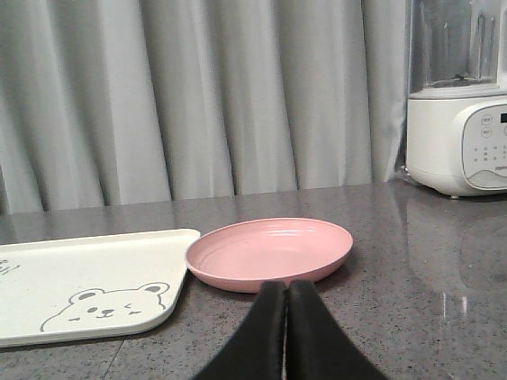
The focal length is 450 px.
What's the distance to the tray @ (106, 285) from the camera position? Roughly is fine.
50 centimeters.

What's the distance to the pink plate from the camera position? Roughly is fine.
55 centimeters.

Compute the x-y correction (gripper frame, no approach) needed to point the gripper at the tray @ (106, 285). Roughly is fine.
Left 20 centimeters and down 20 centimeters.

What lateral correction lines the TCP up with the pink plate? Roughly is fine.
Left 5 centimeters.

